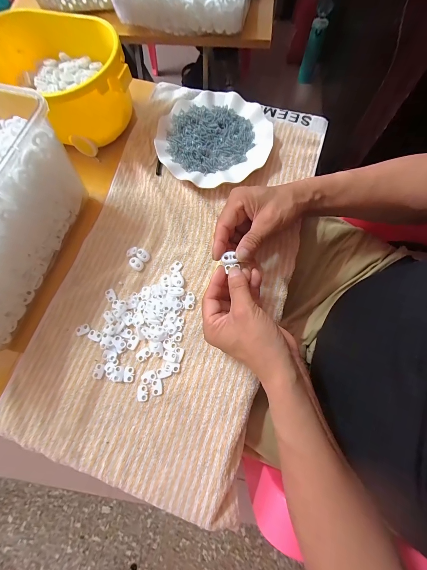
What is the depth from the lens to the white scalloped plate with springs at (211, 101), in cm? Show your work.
Opposite edges: (153, 141), (273, 141)
Physical size parallel to the image plane ~ 19.8 cm
Apparent size = 273 - 153 = 120 px
Focal length ~ 240 px
Distance from the camera = focal length * physical size / apparent size = 240 * 19.8 / 120 = 39.6 cm
